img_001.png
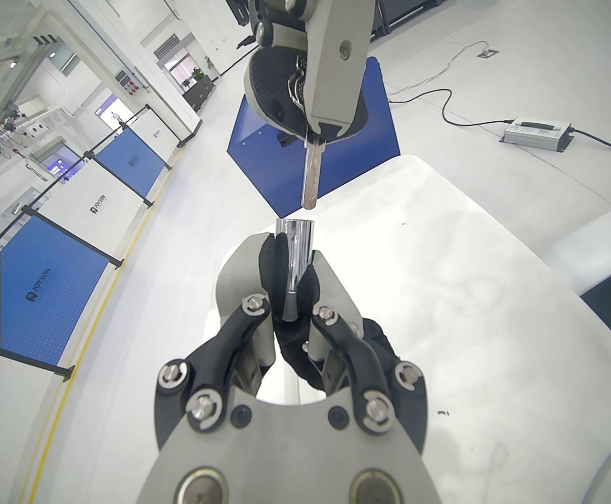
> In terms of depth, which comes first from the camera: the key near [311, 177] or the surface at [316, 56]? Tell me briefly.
The surface at [316, 56] is closer to the camera.
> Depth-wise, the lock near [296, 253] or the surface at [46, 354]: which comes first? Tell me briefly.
The lock near [296, 253].
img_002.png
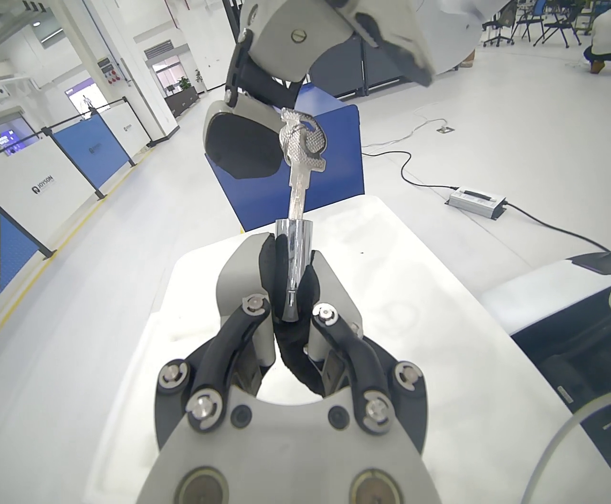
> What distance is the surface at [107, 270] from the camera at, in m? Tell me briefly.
Approximately 1.94 meters.
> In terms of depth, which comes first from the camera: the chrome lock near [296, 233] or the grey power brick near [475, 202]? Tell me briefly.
The chrome lock is nearer.
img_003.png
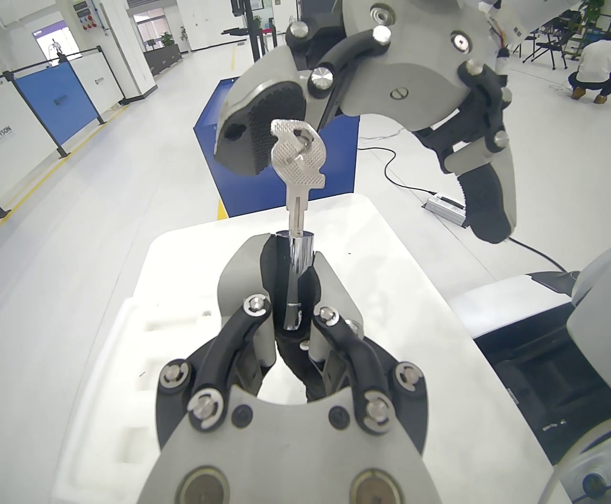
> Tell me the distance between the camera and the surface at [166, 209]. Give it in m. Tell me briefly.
1.81 meters.
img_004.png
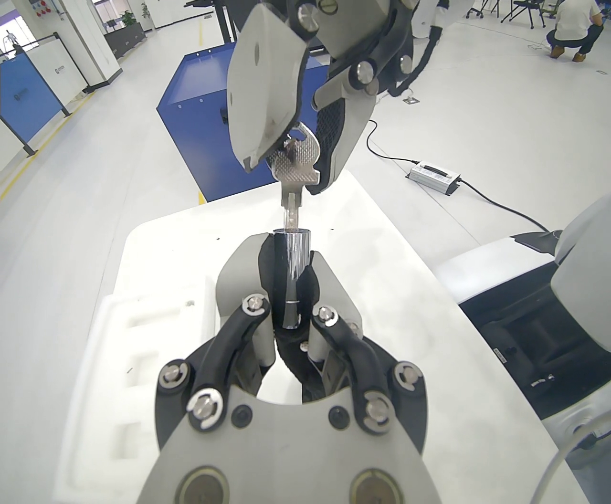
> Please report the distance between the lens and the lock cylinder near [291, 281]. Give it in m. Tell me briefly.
The camera is 0.11 meters from the lock cylinder near [291, 281].
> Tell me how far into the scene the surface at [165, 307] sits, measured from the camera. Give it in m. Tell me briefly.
Approximately 0.39 meters.
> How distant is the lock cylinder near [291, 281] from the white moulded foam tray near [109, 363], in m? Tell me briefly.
0.40 meters or so.
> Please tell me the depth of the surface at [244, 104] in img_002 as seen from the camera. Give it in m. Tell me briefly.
Its depth is about 0.15 meters.
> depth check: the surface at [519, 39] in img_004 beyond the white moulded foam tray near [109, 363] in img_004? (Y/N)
Y
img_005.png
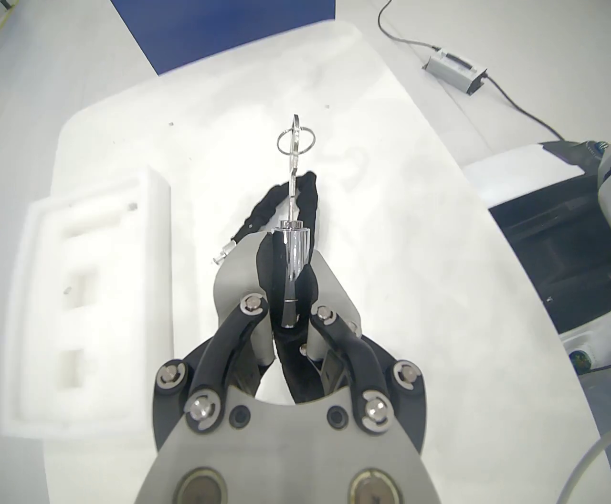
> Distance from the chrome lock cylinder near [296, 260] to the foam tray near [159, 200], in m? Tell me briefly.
Somewhere around 0.27 meters.
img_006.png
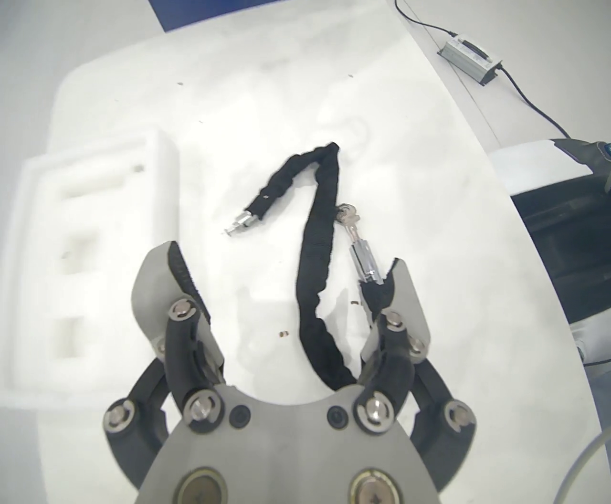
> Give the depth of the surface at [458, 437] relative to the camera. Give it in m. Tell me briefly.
It's 0.06 meters away.
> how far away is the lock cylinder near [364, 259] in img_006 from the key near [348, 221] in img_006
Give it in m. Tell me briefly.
Close to 0.05 meters.
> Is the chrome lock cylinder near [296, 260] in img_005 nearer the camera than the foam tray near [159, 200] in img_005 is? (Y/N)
Y
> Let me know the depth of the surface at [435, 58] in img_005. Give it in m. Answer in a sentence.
The camera is 1.07 meters from the surface at [435, 58] in img_005.
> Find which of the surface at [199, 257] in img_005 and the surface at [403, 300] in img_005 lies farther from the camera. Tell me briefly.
It's the surface at [199, 257] in img_005.
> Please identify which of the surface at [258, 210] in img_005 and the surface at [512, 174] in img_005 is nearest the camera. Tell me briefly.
That's the surface at [258, 210] in img_005.
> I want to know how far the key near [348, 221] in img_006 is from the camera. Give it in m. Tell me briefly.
Depth: 0.26 meters.
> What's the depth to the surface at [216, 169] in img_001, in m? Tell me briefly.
Maybe 3.27 meters.
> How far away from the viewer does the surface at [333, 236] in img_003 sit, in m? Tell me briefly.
Around 0.53 meters.
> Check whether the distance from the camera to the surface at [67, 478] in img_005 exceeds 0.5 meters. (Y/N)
N
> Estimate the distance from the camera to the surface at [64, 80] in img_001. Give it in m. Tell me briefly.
That's 4.51 meters.
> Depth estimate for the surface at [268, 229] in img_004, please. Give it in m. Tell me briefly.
Maybe 0.51 meters.
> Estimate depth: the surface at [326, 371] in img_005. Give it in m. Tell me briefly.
The depth is 0.09 meters.
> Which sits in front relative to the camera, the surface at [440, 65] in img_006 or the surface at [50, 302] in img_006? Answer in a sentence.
It looks like the surface at [50, 302] in img_006 is nearer.
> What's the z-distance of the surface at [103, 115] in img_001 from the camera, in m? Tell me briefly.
5.11 meters or so.
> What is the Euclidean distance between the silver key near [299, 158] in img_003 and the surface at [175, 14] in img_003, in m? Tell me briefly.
It's about 8.42 meters.
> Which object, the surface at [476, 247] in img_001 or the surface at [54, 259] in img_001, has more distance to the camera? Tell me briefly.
The surface at [54, 259] in img_001 sits farther back.
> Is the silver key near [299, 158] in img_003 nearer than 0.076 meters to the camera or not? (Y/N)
N
